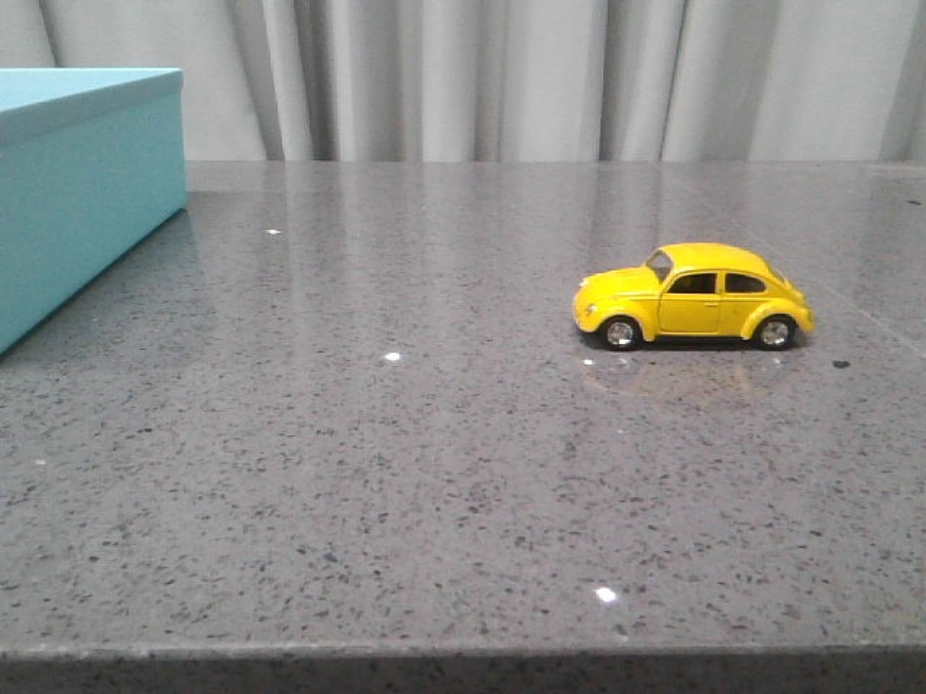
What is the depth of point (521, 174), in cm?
78.1
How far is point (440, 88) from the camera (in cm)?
72.4
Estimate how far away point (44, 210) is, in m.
0.349
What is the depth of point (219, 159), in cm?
75.0
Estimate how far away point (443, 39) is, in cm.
70.8
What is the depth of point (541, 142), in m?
0.753
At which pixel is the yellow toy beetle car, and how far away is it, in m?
(682, 289), 0.312 m
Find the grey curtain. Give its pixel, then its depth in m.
(265, 81), 0.791 m
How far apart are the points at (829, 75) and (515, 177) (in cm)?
34.5
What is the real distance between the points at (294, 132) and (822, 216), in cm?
58.6
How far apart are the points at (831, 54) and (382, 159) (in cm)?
48.8
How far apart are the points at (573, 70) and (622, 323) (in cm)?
48.7
